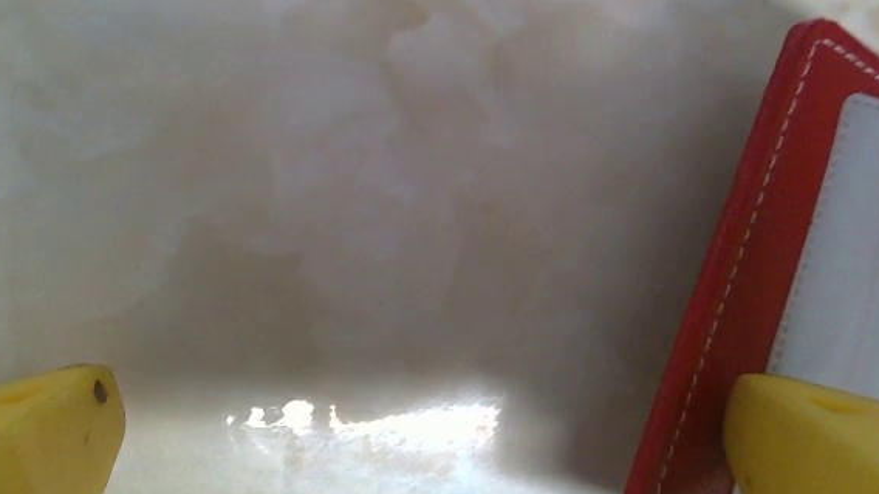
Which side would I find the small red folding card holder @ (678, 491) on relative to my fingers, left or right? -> Right.
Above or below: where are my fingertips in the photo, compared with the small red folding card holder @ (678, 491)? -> Above.
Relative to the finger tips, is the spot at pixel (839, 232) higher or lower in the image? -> Higher.
